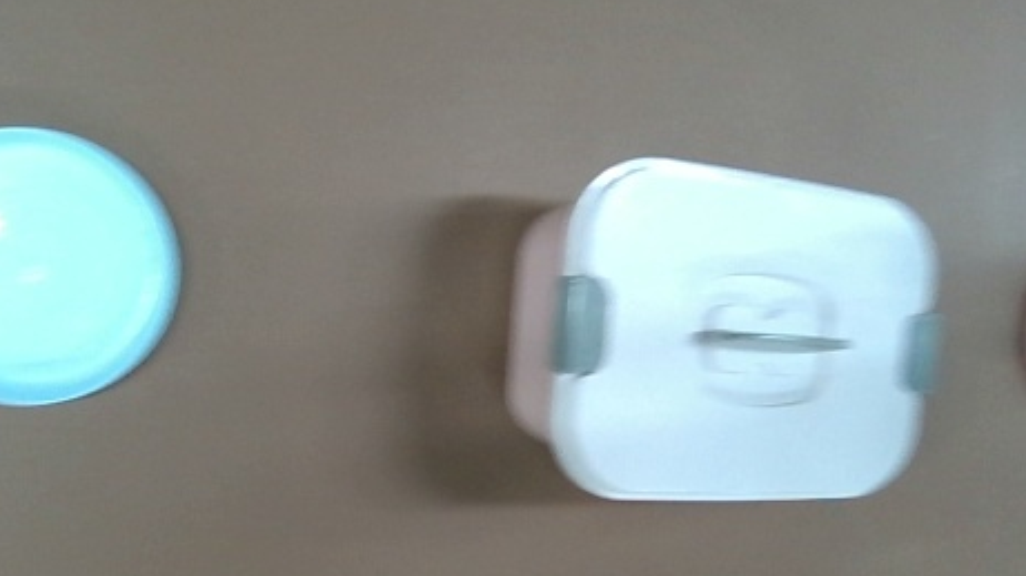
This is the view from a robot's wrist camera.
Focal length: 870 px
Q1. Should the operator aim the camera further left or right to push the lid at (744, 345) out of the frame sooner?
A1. left

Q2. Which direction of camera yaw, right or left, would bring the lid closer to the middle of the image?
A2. right

